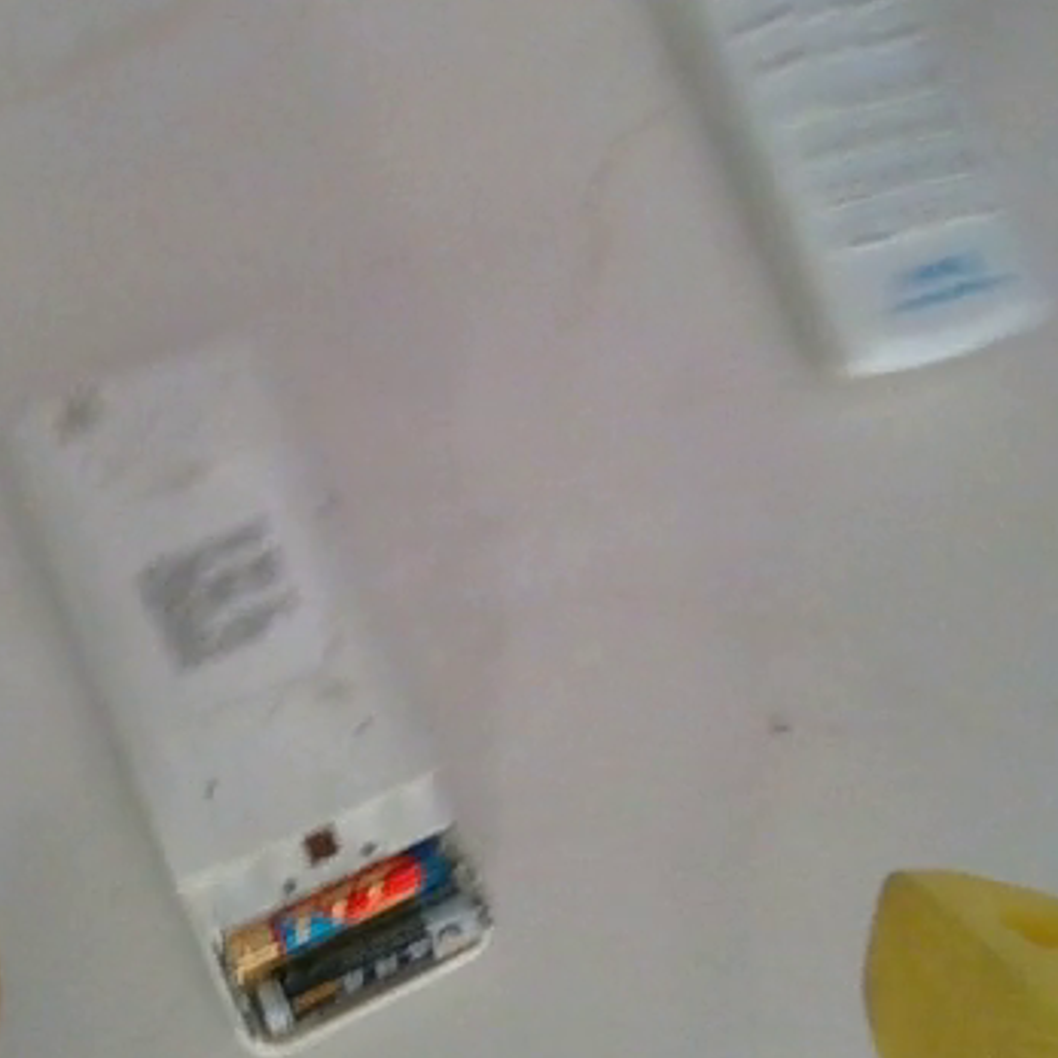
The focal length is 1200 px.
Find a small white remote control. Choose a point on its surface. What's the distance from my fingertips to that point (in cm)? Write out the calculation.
Where the fingertips would meet: at (430, 935), depth ≈ 9.4 cm
Small white remote control: at (233, 660), depth ≈ 22.0 cm
Ahead = object depth − fingertip depth = 22.0 − 9.4 = 12.6 cm
Right of the fingertips ≈ -3.4 cm
Down from the fingertips ≈ -0.3 cm
Total distance = √(ahead² + right² + down²) = √(12.6² + (-3.4)² + (-0.3)²) = 13.1 cm
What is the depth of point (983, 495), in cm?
28.0
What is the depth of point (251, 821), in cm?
21.6
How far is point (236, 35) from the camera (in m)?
0.266
